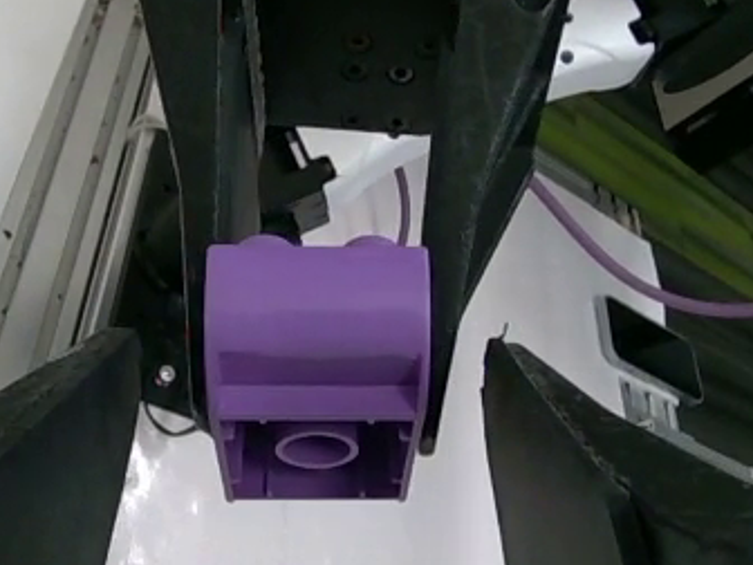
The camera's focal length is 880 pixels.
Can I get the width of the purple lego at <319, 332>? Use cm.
I'd put it at 3.2 centimeters.
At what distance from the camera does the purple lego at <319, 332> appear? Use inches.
About 5.0 inches.
